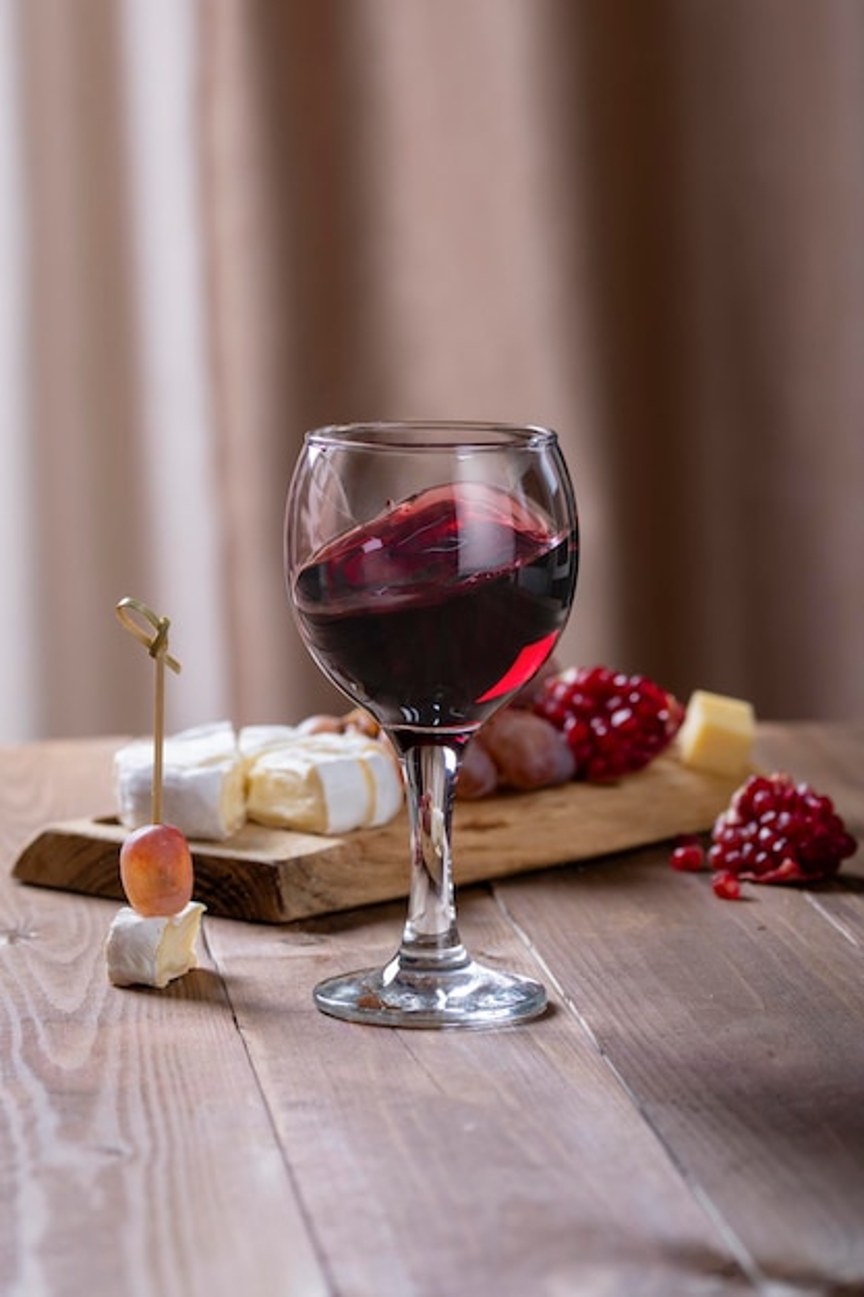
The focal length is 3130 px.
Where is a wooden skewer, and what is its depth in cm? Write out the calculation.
Position in the image: (162, 661)
Edge pixels: (139, 599), (160, 823)
Size in pixels = √((160 − 139)² + (823 − 599)²) = 225 px
Physical size ≈ 6.2 cm
Distance from the camera = focal length × physical size ÷ size in pixels = 3130 × 6.2 ÷ 225 = 86.2 cm
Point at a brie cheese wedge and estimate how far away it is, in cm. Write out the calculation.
Position in the image: (322, 784)
Edge pixels: (247, 784), (400, 784)
Size in pixels = 400 − 247 = 153 px
Physical size ≈ 4.8 cm
Distance from the camera = focal length × physical size ÷ size in pixels = 3130 × 4.8 ÷ 153 = 98.2 cm
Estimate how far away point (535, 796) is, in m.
1.036
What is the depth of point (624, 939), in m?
0.900
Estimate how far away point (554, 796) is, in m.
1.037
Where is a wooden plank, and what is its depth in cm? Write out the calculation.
Position in the image: (382, 854)
Edge pixels: (21, 879), (724, 804)
Size in pixels = √((724 − 21)² + (879 − 804)²) = 707 px
Physical size ≈ 21.8 cm
Distance from the camera = focal length × physical size ÷ size in pixels = 3130 × 21.8 ÷ 707 = 96.5 cm
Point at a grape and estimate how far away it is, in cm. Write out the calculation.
Position in the image: (156, 871)
Edge pixels: (152, 825), (162, 916)
Size in pixels = √((162 − 152)² + (916 − 825)²) = 92 px
Physical size ≈ 2.5 cm
Distance from the camera = focal length × physical size ÷ size in pixels = 3130 × 2.5 ÷ 92 = 85.1 cm
